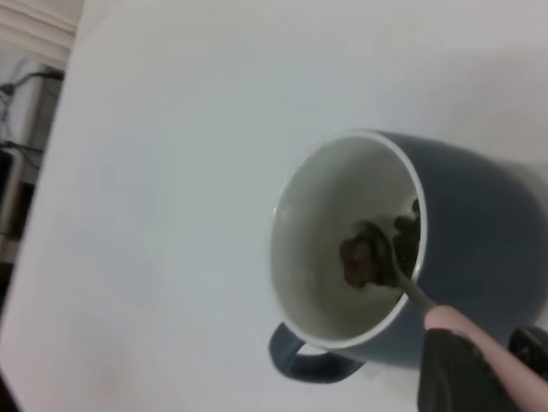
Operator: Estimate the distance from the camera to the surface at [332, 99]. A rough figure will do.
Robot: 14 inches.
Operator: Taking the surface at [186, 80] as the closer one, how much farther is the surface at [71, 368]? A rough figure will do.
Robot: 3 inches.
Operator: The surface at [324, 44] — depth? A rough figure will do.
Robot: 14 inches.
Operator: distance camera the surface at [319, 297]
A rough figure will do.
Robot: 9 inches.
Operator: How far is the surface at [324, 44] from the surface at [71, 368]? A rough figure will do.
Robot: 16 inches.
